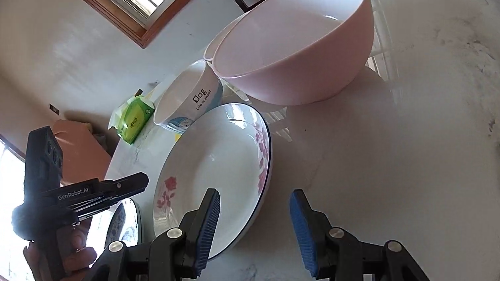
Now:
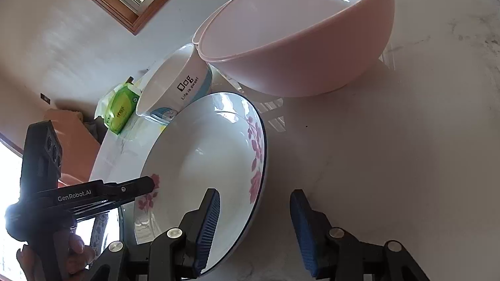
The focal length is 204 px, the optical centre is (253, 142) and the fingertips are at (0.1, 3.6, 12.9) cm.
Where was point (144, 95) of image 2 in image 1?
[160, 106]
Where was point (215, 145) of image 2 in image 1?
[227, 149]
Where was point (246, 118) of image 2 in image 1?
[254, 125]
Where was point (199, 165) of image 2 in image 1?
[212, 167]
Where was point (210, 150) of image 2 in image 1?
[222, 153]
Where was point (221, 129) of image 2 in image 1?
[232, 134]
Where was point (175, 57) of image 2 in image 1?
[188, 71]
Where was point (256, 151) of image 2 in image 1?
[263, 151]
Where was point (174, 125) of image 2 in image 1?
[190, 133]
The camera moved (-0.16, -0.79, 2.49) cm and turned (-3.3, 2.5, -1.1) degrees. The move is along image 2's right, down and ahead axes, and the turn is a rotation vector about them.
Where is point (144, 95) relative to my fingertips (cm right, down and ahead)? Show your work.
In image 1: (160, 106)
Lens distortion: too large to triangulate
Depth by eye ≈ 25.6 cm
Right of the camera ≈ -15.7 cm
Down from the camera ≈ -6.8 cm
Offset = (right, down, depth) − fingertips = (-15.7, -6.8, 25.6) − (0.1, 3.6, 12.9) = (-15.8, -10.4, 12.7) cm
Would closing now pinch that exact spot? no
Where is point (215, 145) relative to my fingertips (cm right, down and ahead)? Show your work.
In image 1: (227, 149)
Lens distortion: small
Corrected for the turn = (227, 149) rotated by (3.3, -2.5, 1.1) degrees = (218, 137)
Parallax in y = 137 − 145 = -8 px, too small to triangulate
Depth by eye ≈ 18.5 cm
Right of the camera = (x − centre x) × depth / focal length = (215 − 253) × 18.5 / 204 = -3.4 cm
Down from the camera = (y − centre y) × depth / focal length = (145 − 142) × 18.5 / 204 = 0.3 cm
Offset = (right, down, depth) − fingertips = (-3.4, 0.3, 18.5) − (0.1, 3.6, 12.9) = (-3.5, -3.3, 5.6) cm
Would closing now pinch that exact spot? no
